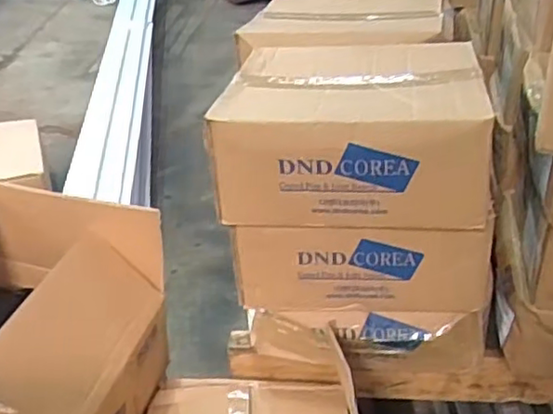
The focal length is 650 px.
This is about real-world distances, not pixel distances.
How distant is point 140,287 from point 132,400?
0.141 m

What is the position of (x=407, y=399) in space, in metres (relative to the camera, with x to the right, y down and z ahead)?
(0.202, 0.297, 0.993)

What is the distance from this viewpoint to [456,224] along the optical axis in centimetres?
72.8

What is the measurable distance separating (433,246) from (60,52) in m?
1.968

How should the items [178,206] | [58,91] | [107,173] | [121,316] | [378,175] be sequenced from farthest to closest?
[58,91]
[178,206]
[107,173]
[121,316]
[378,175]

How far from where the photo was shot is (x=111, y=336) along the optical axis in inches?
31.04

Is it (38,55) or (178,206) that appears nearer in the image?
(178,206)

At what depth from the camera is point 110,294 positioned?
0.803 metres

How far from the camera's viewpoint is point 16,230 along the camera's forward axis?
0.901m

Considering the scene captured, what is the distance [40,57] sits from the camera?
2.337 meters

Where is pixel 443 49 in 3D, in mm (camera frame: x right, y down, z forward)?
(222, -209, 853)

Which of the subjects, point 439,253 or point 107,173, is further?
point 107,173

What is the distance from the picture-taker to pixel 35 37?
2.537 m

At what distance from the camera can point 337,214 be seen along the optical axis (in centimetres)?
73.7

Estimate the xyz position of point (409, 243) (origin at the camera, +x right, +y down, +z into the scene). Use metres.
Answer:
(0.156, 0.043, 0.757)

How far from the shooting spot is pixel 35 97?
2.041 meters

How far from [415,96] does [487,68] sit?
52.3cm

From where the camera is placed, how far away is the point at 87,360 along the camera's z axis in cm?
75.8

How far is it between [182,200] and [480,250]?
0.956 m

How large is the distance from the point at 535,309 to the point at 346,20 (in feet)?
1.736

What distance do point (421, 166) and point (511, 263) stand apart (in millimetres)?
293

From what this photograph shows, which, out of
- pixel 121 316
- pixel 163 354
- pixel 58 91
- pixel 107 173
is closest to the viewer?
pixel 121 316

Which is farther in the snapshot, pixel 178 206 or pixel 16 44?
pixel 16 44
